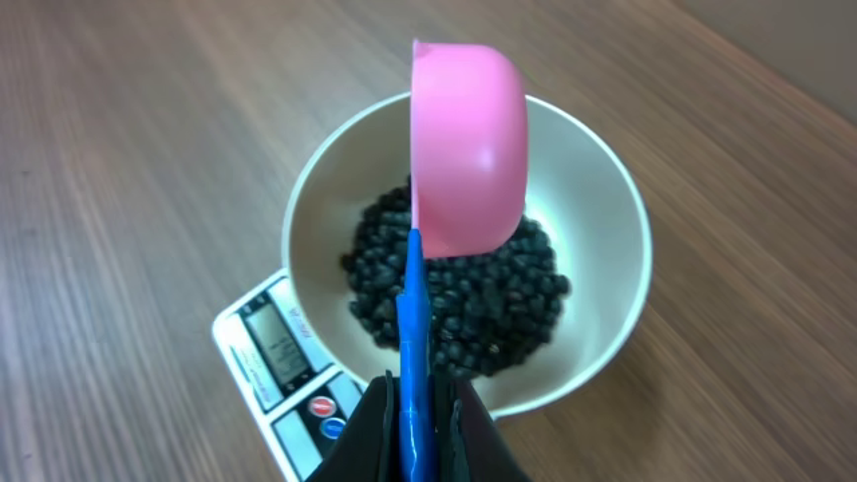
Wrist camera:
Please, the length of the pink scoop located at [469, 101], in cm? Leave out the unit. 6.5
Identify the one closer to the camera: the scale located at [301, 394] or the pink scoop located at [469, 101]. pink scoop
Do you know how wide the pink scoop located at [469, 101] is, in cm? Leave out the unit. 3.3
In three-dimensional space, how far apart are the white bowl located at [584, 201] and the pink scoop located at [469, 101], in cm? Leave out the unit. 13.6
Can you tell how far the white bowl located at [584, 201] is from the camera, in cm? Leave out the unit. 23.4
